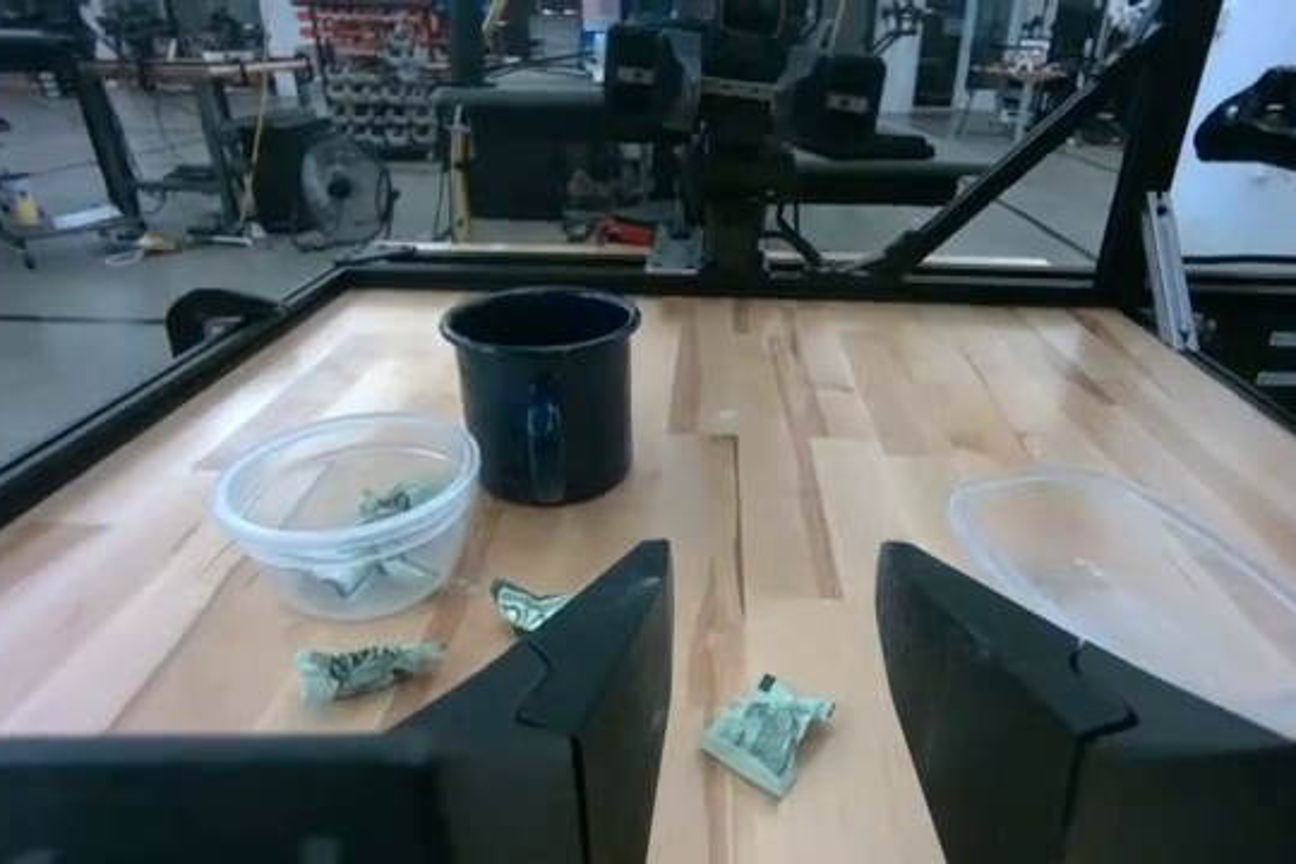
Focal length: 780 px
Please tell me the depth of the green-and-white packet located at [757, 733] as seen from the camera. Roughly 28.2 centimetres.
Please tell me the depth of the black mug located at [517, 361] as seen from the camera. Roughly 38.1 centimetres.
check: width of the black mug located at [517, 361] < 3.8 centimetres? no
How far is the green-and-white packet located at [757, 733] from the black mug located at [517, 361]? Looks like 20.8 centimetres.
